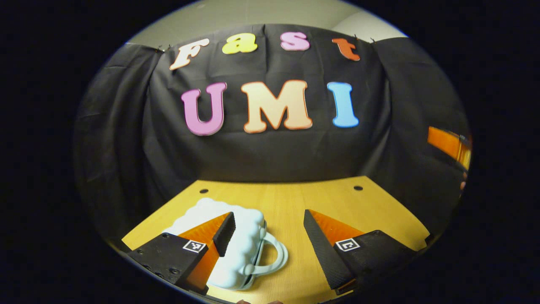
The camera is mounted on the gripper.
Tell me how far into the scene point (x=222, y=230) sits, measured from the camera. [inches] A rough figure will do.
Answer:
4
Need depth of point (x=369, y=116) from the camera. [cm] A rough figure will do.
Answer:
60
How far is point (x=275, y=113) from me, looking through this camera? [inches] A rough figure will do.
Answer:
25
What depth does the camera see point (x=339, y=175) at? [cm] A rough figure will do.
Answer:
72
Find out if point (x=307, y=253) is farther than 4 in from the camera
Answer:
yes
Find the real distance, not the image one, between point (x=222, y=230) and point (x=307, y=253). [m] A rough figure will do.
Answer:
0.32
